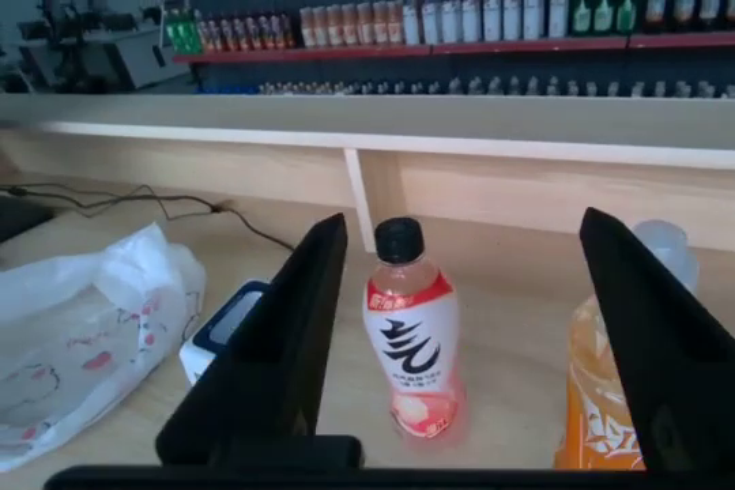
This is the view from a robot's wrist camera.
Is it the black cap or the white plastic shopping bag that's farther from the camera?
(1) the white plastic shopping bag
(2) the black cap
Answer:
(1)
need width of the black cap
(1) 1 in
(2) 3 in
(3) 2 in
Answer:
(1)
